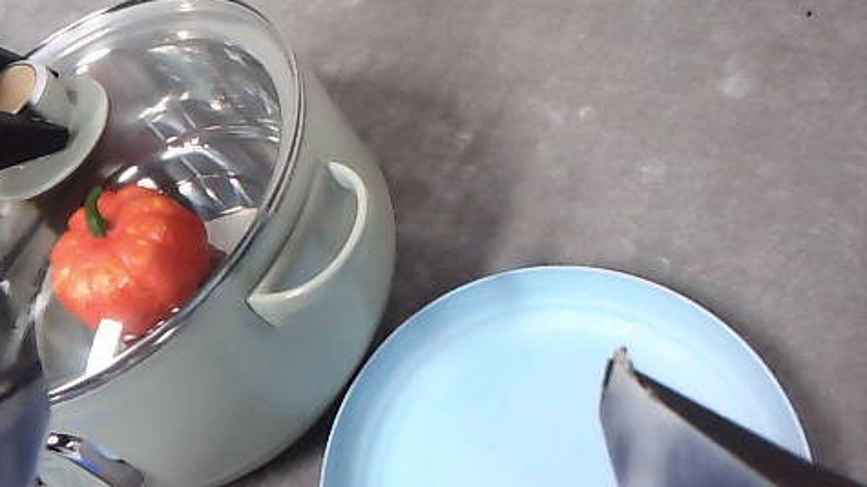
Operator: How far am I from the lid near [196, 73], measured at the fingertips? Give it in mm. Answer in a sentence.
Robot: The lid near [196, 73] lies roughly 342 millimetres from the fingertips.
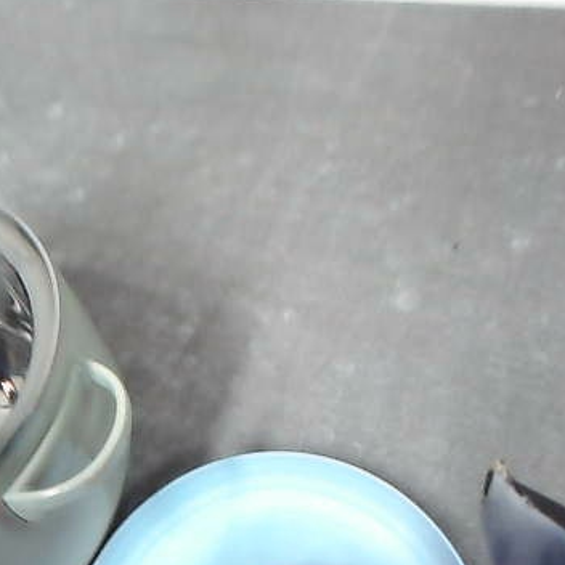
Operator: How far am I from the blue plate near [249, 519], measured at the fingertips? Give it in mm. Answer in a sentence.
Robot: The blue plate near [249, 519] lies roughly 264 millimetres from the fingertips.
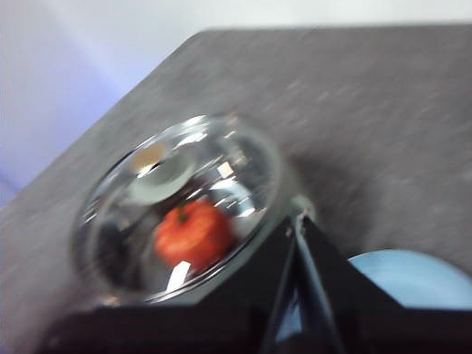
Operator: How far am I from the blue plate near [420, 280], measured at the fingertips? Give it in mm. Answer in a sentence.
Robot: The blue plate near [420, 280] lies roughly 318 millimetres from the fingertips.
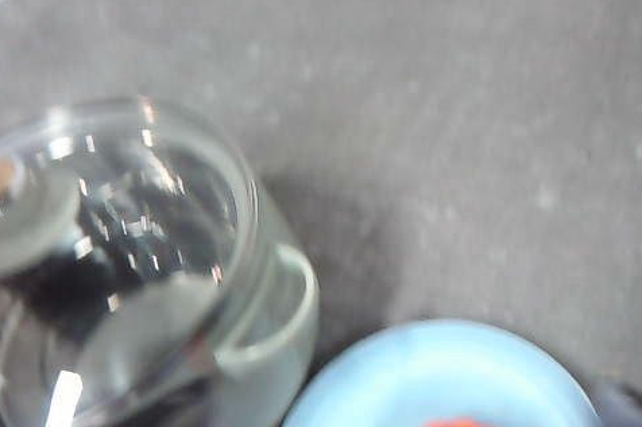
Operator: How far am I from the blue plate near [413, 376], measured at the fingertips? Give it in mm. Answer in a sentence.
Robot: The blue plate near [413, 376] lies roughly 268 millimetres from the fingertips.
